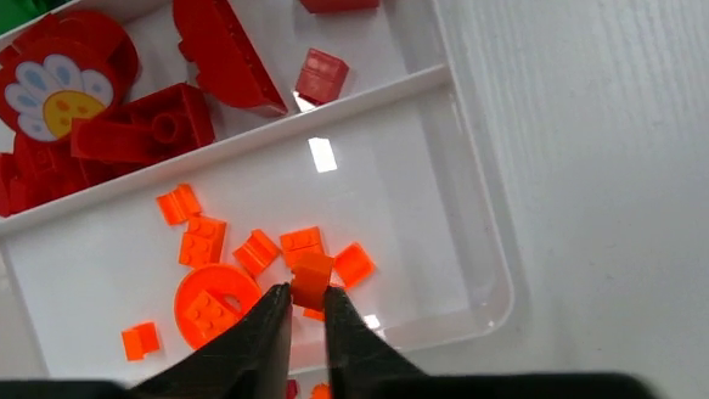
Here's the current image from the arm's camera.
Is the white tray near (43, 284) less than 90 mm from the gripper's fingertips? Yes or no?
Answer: No.
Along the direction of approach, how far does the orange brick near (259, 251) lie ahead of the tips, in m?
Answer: Roughly 0.061 m ahead of the tips.
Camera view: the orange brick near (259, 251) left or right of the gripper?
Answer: My answer: left.
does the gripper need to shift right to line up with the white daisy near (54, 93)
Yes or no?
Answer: No.
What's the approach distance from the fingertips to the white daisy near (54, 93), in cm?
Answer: 10.0 cm more.
